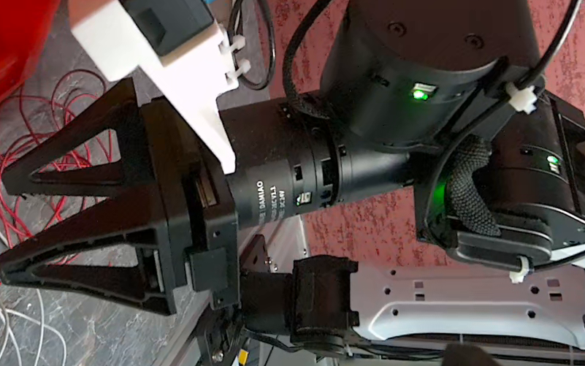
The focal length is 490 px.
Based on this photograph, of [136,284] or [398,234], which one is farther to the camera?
[398,234]

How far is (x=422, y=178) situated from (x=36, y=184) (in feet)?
0.643

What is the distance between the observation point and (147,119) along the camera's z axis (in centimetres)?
22.4

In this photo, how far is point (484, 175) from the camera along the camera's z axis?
262 mm

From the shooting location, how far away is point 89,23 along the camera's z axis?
0.153 meters

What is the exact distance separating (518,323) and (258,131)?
333 mm

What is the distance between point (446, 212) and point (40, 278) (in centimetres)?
19.2

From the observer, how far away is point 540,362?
47.2cm

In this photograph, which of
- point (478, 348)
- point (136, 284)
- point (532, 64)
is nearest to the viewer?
point (478, 348)

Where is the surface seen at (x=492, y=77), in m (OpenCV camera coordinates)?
(0.076, -0.040, 0.205)

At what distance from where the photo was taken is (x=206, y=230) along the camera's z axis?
0.203 metres

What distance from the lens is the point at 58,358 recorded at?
33.1cm

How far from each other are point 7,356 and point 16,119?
0.134 meters

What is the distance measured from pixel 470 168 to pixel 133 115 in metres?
0.163

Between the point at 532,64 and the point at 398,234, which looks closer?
the point at 532,64

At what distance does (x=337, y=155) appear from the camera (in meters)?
0.244

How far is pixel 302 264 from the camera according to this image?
0.573 metres

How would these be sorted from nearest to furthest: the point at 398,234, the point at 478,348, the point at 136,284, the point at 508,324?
1. the point at 478,348
2. the point at 136,284
3. the point at 508,324
4. the point at 398,234

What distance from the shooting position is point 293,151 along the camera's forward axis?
23.8cm

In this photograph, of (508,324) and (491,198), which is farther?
(508,324)

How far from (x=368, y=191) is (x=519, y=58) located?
9.4cm

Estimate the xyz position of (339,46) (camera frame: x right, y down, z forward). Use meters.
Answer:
(0.019, -0.056, 0.213)

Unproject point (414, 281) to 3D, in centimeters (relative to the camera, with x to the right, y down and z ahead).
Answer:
(11.0, 8.3, 52.3)
